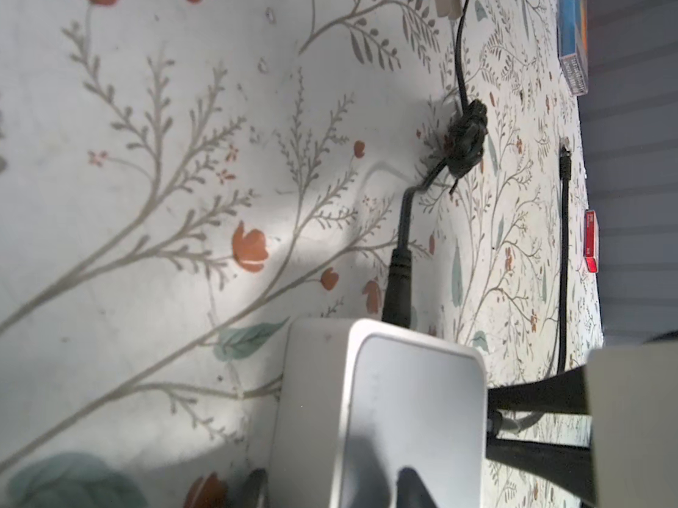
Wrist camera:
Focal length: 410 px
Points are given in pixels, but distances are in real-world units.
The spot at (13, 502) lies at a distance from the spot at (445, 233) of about 17.2cm.
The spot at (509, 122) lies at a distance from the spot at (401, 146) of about 16.5cm.
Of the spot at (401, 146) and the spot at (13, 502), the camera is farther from the spot at (401, 146).
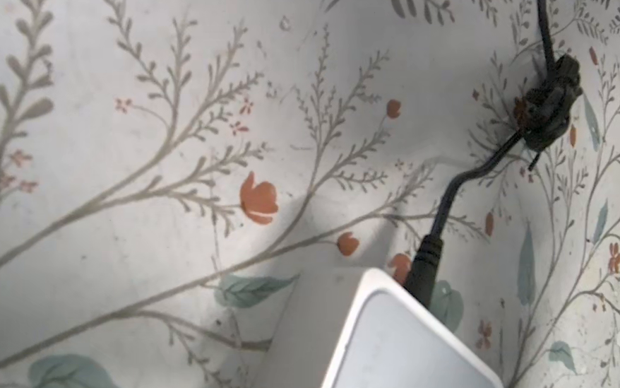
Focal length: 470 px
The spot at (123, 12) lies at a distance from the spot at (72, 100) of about 2.2cm.
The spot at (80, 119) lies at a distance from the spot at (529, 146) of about 17.5cm.
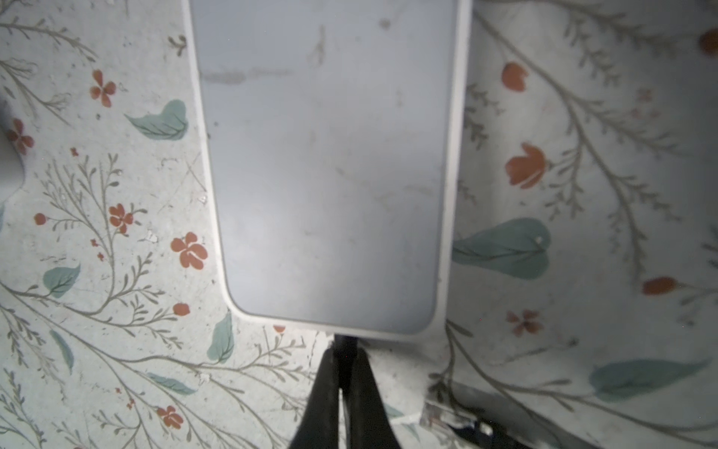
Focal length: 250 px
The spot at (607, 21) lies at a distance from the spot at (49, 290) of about 25.0cm.
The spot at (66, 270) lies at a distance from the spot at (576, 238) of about 22.0cm.
